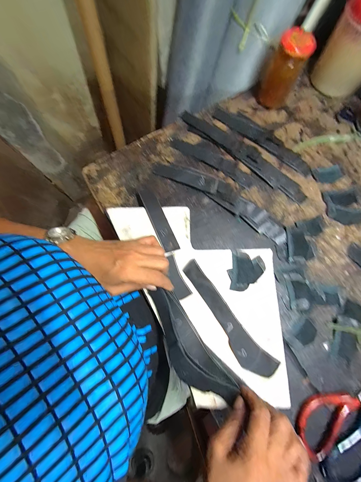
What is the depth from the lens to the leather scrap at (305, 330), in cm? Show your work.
Opposite edges: (312, 322), (300, 343)
True size across the line of sight ≈ 3.8 cm
Apparent size = √((312 − 300)² + (343 − 322)²) = 24 px
Focal length ≈ 190 px
Depth = focal length × true size ÷ apparent size = 190 × 3.8 ÷ 24 = 30.1 cm
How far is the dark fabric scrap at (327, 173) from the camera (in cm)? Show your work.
Opposite edges: (313, 177), (343, 172)
True size across the line of sight ≈ 6.0 cm
Apparent size = √((343 − 313)² + (177 − 172)²) = 30 px
Depth = focal length × true size ÷ apparent size = 190 × 6.0 ÷ 30 = 38.0 cm
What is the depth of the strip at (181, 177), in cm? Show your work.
Opposite edges: (153, 166), (217, 190)
True size across the line of sight ≈ 13.2 cm
Apparent size = √((217 − 153)² + (190 − 166)²) = 68 px
Depth = focal length × true size ÷ apparent size = 190 × 13.2 ÷ 68 = 36.9 cm
